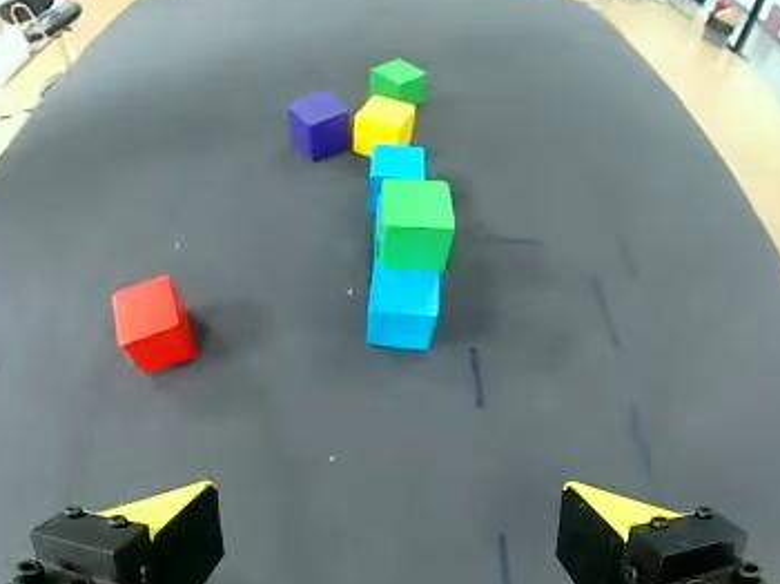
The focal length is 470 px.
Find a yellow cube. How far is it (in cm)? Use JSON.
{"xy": [384, 119], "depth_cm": 27.3}
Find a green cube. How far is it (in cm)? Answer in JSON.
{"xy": [415, 212], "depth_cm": 19.2}
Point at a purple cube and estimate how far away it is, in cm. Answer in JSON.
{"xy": [319, 119], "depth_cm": 26.9}
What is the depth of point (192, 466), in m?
0.18
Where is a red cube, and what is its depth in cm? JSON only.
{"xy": [152, 319], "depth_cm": 18.5}
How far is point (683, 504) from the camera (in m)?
0.19
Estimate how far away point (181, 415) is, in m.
0.20
